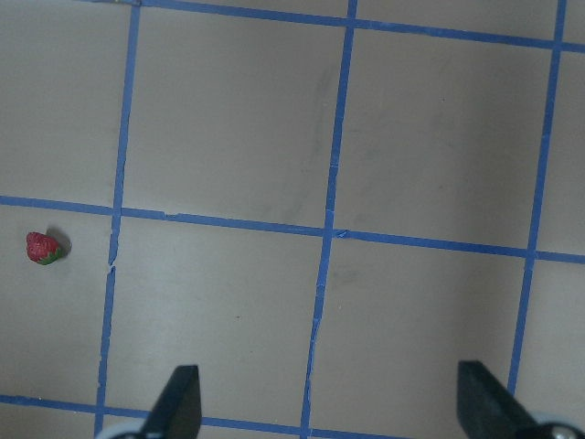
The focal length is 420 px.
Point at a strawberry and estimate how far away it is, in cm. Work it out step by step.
Pixel: (43, 251)
Edges: (44, 235), (44, 264)
Span in pixels = 264 − 235 = 29 px
Real span ≈ 3.2 cm
Depth = focal length × real span ÷ span in pixels = 420 × 3.2 ÷ 29 = 46.3 cm
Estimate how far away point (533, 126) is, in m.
0.478
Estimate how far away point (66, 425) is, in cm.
50.0
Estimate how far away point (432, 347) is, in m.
0.494
